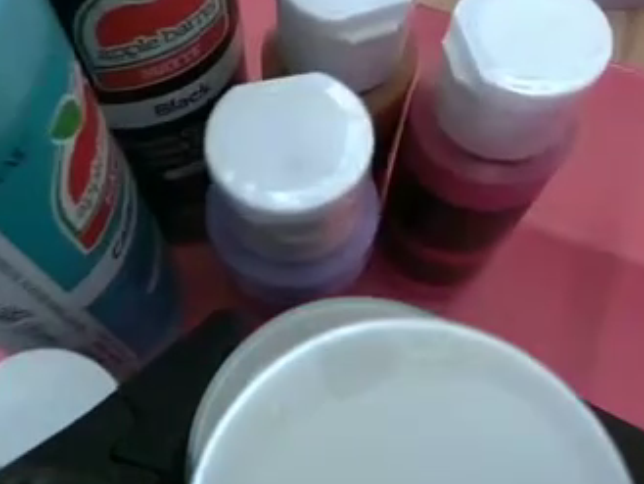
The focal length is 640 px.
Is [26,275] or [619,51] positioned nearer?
[26,275]

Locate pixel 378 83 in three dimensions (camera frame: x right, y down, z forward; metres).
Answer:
(0.010, -0.030, 0.121)

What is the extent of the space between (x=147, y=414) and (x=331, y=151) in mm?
47

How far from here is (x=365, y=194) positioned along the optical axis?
0.343 ft

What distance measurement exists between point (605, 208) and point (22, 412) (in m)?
0.176

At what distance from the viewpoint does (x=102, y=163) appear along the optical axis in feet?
0.329

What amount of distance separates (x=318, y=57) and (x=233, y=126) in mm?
26

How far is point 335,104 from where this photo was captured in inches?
3.92

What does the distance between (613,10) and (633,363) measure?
13.0 cm

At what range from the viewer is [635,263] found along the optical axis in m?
0.199

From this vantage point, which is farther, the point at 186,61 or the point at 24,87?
the point at 186,61

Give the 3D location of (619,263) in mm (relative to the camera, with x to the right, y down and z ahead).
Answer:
(89, 6, 199)

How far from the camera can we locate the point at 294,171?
9.5 centimetres

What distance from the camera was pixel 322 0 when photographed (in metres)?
0.107

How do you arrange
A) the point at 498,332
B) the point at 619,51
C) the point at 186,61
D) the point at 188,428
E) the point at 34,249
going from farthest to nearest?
1. the point at 619,51
2. the point at 498,332
3. the point at 186,61
4. the point at 34,249
5. the point at 188,428

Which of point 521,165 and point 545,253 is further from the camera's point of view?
point 545,253

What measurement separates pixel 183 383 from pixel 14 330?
48 mm

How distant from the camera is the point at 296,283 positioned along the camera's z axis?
11.5 cm

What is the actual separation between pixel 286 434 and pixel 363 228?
0.212 feet

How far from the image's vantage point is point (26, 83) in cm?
7.3

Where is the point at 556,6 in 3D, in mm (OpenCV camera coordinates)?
(39, -39, 108)

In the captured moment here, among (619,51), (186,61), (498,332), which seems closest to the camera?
(186,61)

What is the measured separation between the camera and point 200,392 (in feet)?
0.246
